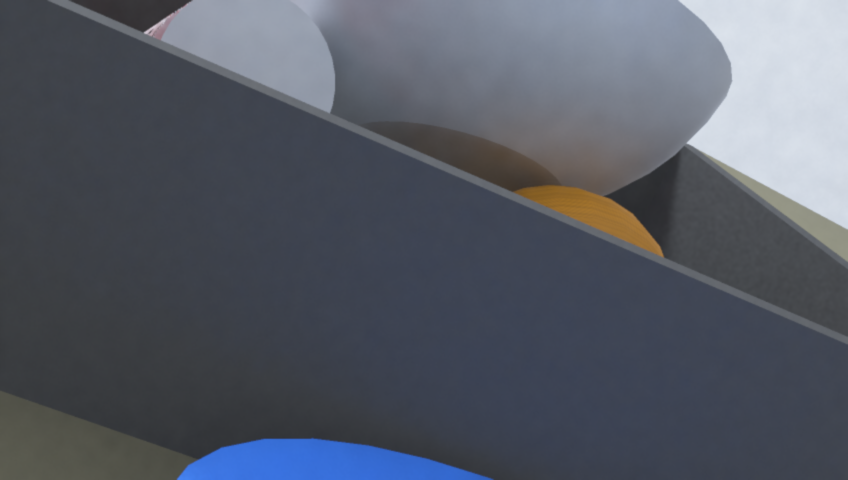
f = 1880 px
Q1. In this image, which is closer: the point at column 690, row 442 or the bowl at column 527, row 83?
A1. The point at column 690, row 442.

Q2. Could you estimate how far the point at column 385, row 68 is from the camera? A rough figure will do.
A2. Close to 48 centimetres.

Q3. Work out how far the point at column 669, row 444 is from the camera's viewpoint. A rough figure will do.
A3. It's about 41 centimetres away.

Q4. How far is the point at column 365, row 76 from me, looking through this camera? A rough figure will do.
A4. Looks like 49 centimetres.

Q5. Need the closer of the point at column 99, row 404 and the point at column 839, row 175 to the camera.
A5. It's the point at column 99, row 404.

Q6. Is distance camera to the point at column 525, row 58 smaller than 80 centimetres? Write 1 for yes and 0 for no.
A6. 1

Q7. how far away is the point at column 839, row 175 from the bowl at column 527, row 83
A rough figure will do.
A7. Around 290 centimetres, point to point.

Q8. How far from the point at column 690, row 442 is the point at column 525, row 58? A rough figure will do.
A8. Best guess: 11 centimetres.

